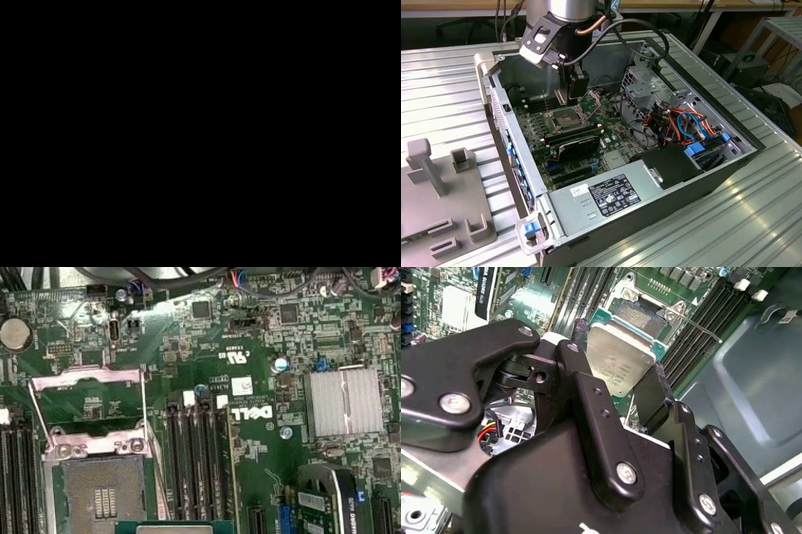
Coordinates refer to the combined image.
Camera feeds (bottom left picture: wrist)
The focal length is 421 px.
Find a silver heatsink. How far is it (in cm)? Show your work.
Pixel: (344, 401)
Edges: (311, 404), (380, 398)
Apparent size = sqrt((380 - 311)^2 + (404 - 398)^2) = 69 px
Real size: about 4.4 cm
Distance = focal length * real size / apparent size = 421 * 4.4 / 69 = 26.8 cm
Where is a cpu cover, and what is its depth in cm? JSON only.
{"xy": [86, 394], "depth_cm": 27.4}
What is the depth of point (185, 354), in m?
0.276
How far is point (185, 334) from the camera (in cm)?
27.7
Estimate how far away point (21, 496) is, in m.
0.270
